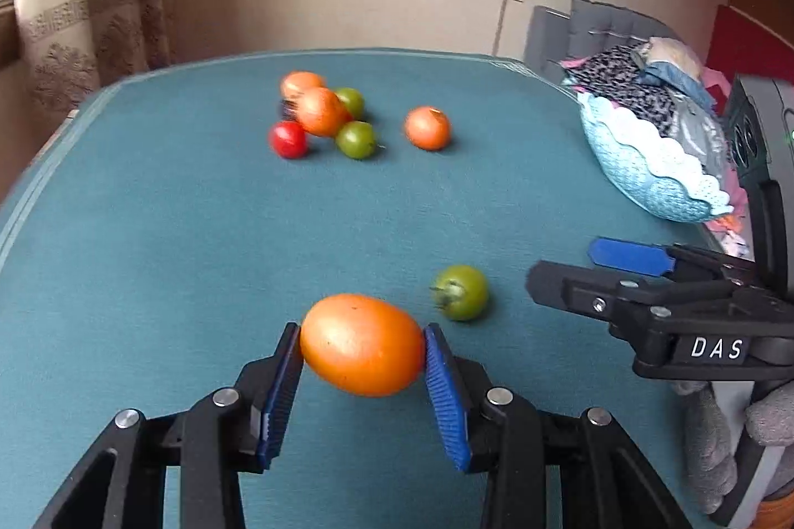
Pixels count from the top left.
Teleop here, how wide is the orange tomato at pixel (426, 127) so I can set the jaws?
[1] 40 millimetres
[2] 74 millimetres
[3] 22 millimetres
Answer: 1
Which has the larger distance to the camera, the orange oval fruit at pixel (365, 345) or the green tomato at pixel (461, 290)?
[1] the orange oval fruit
[2] the green tomato
Answer: 2
For a 20 millimetres opening, is the orange oval fruit at pixel (365, 345) narrow enough?
[1] No
[2] Yes
Answer: 1
From the camera, how far is the teal cloth at pixel (152, 255)?
[1] 110 millimetres
[2] 178 millimetres
Answer: 2
